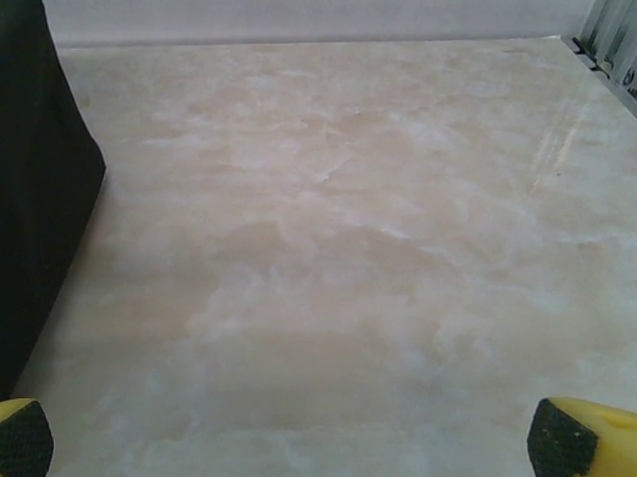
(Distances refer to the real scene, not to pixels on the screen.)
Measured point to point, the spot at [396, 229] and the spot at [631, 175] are 0.150 metres apart.
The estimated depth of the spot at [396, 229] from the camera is 0.253 metres.
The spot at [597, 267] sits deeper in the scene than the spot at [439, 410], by 0.054 metres.
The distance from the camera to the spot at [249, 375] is 0.193 metres.
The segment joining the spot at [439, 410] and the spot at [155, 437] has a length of 0.105 metres.
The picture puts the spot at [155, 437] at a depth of 0.174 metres.
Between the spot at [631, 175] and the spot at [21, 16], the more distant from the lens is the spot at [631, 175].
